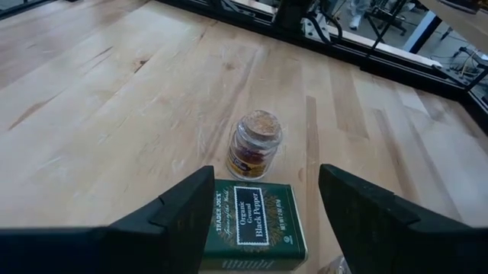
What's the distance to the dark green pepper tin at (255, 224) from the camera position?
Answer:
Looks like 6.5 inches.
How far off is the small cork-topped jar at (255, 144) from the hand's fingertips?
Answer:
About 3.5 inches straight-line.
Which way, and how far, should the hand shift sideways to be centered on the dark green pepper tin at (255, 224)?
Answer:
Should be 0.1 inches to the left.
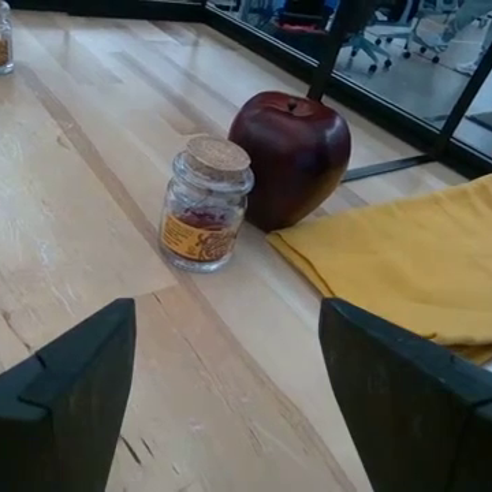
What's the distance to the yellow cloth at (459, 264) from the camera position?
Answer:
Looks like 10.6 inches.
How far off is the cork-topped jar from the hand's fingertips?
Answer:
About 4.0 inches straight-line.
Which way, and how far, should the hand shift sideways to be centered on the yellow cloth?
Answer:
Should be 6.0 inches to the right.
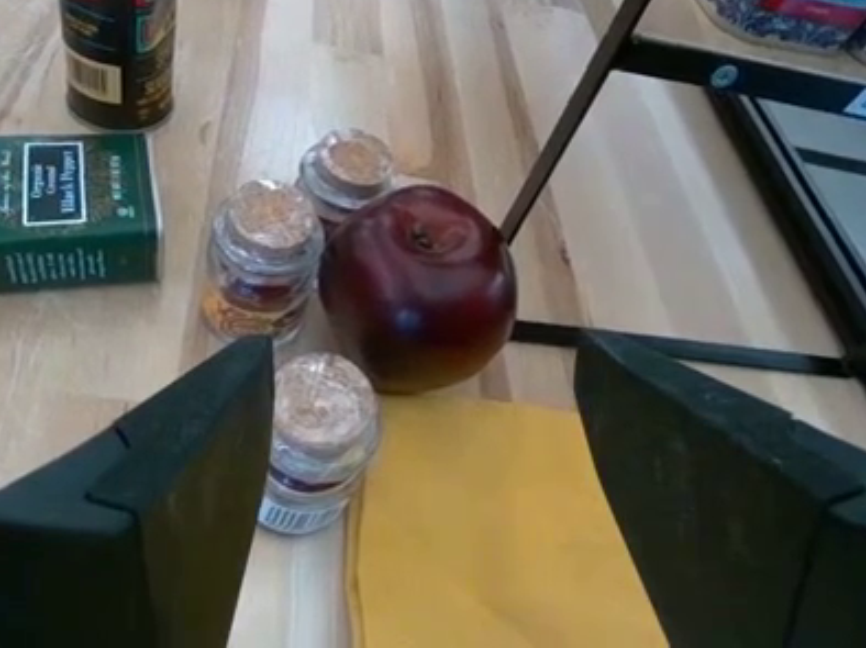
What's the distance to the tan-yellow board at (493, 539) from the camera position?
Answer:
Looks like 9.5 inches.
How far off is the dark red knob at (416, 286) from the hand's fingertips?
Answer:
About 4.6 inches straight-line.
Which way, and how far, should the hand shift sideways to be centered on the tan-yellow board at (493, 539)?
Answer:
Should be 1.4 inches to the right.
